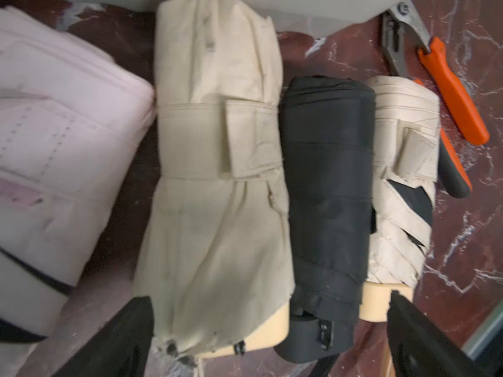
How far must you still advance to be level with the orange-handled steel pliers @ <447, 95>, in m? Approx. 0.200 m.
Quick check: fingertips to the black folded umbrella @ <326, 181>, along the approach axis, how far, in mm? About 73 mm.
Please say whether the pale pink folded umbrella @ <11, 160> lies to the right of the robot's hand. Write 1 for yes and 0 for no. 0
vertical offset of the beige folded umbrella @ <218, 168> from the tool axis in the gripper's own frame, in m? In gripper coordinates, the vertical correction needed to align with the beige folded umbrella @ <218, 168> is 0.025 m up.
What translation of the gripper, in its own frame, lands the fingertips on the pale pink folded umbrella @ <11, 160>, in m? Go 0.091 m to the left, 0.039 m up and 0.025 m forward.
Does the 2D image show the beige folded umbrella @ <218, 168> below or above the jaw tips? The beige folded umbrella @ <218, 168> appears above the jaw tips in the 2D image.
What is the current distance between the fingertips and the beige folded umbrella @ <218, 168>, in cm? About 5.5 cm straight-line.
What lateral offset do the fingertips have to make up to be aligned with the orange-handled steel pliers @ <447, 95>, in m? Roughly 0.173 m to the right.
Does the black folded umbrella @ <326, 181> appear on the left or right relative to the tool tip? That's right.
